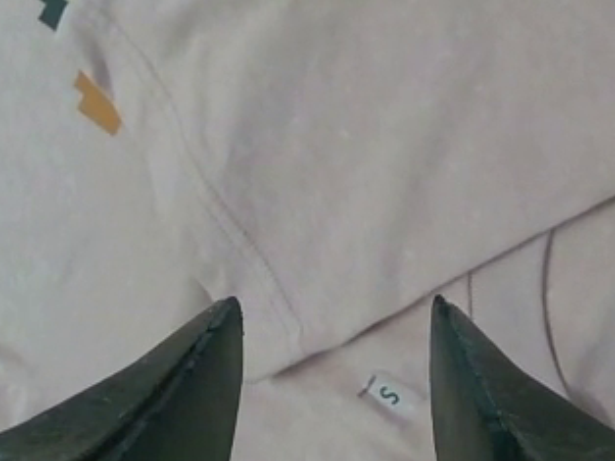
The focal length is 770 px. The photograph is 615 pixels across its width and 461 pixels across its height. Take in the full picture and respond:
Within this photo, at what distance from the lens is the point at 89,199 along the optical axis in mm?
321

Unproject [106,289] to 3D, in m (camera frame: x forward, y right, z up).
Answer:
(0.323, -0.082, -0.024)

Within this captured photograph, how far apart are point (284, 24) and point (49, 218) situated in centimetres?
13.8

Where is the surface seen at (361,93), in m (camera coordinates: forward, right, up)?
(0.256, 0.018, 0.046)

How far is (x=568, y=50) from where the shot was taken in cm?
22.2

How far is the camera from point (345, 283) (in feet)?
0.88

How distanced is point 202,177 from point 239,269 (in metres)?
0.04

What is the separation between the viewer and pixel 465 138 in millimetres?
240

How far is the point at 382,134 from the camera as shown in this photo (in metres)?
0.25

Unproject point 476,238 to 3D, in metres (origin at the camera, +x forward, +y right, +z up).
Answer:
(0.242, 0.054, -0.002)

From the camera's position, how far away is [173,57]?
0.957 ft

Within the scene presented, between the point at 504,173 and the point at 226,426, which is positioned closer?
the point at 226,426

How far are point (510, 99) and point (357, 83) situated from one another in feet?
0.17

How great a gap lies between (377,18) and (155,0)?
3.62 inches

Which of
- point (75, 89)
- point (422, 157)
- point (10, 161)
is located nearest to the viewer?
point (422, 157)

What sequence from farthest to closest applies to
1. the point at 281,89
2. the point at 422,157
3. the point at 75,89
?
the point at 75,89, the point at 281,89, the point at 422,157

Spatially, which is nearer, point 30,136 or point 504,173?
point 504,173

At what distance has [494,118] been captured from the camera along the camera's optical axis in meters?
0.23

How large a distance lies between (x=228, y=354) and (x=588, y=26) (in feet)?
0.49

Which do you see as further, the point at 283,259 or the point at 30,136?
the point at 30,136

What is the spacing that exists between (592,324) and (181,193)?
0.512 ft

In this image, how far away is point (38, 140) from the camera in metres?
0.33

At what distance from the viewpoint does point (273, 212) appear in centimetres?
27.8
